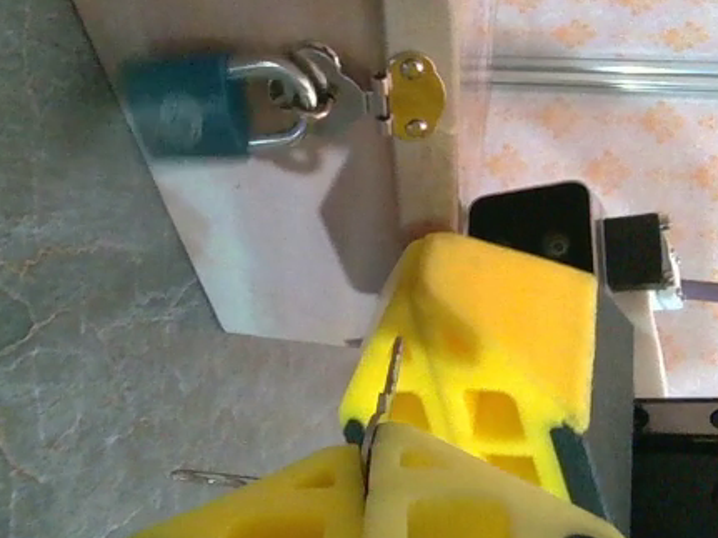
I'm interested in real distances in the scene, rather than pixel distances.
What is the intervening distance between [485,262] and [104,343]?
10.3 cm

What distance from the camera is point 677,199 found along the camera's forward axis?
0.782 meters

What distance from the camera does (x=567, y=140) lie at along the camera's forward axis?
824mm

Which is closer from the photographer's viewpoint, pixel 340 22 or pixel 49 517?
pixel 340 22

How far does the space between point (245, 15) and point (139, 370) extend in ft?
0.347

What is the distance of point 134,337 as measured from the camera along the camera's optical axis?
0.182 m

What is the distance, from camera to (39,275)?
141mm

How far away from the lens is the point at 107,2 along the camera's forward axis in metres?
0.137

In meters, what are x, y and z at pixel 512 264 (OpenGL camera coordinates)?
(0.028, 0.001, -0.122)

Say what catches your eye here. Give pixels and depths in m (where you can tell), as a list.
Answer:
- padlock (184,107): 0.145 m
- small gold hasp (412,94): 0.130 m
- key (392,373)

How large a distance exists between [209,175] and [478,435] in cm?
9.6

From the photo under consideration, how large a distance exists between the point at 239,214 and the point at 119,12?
62 millimetres

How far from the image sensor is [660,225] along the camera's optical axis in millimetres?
199

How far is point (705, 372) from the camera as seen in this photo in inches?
28.95

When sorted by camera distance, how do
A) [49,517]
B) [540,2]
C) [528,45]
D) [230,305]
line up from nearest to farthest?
[49,517] → [230,305] → [540,2] → [528,45]

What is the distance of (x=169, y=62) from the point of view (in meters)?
0.144

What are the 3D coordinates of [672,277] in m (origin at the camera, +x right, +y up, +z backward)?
(0.097, -0.002, -0.203)

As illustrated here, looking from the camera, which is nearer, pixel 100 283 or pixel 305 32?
pixel 305 32
